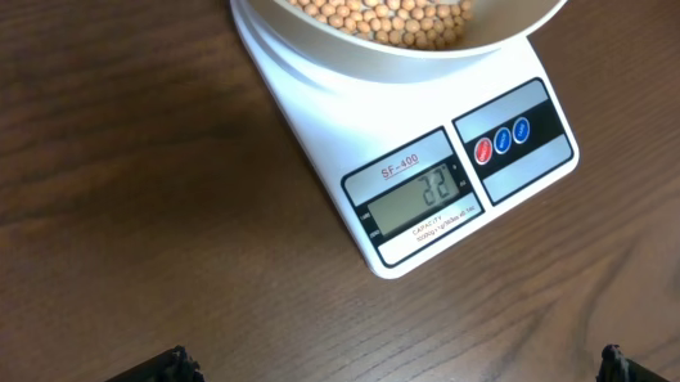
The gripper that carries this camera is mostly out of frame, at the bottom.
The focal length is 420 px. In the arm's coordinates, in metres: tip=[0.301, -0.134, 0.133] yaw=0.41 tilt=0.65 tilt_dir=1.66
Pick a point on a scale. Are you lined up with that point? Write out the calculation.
Scale: at (433, 152)
Going straight down, the gripper lands at: (339, 330)
Offset right in the image ≈ 0.047 m
Offset up in the image ≈ 0.097 m
Image right, in the arm's axes = (cos(yaw), sin(yaw)) = (cos(0.41), sin(0.41)) = (0.917, 0.399)
Image up, in the arm's axes = (-sin(yaw), cos(yaw)) = (-0.399, 0.917)
Move = offset right * image right + offset up * image up = 0.047 * (0.917, 0.399) + 0.097 * (-0.399, 0.917) = (0.004, 0.108) m
Target = tip + move = (0.301, -0.134) + (0.004, 0.108) = (0.305, -0.026) m
Distance to move = sqrt(0.004^2 + 0.108^2) = 0.108 m
Lined up (within 0.02 m)? 0.108 >= 0.02, so no
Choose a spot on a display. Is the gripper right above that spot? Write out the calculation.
Display: at (419, 197)
Going straight down, the gripper lands at: (339, 330)
Offset right in the image ≈ 0.039 m
Offset up in the image ≈ 0.072 m
Image right, in the arm's axes = (cos(yaw), sin(yaw)) = (cos(0.41), sin(0.41)) = (0.917, 0.399)
Image up, in the arm's axes = (-sin(yaw), cos(yaw)) = (-0.399, 0.917)
Move = offset right * image right + offset up * image up = 0.039 * (0.917, 0.399) + 0.072 * (-0.399, 0.917) = (0.007, 0.082) m
Target = tip + move = (0.301, -0.134) + (0.007, 0.082) = (0.308, -0.052) m
Distance to move = sqrt(0.007^2 + 0.082^2) = 0.082 m
Lined up (within 0.02 m)? 0.082 >= 0.02, so no
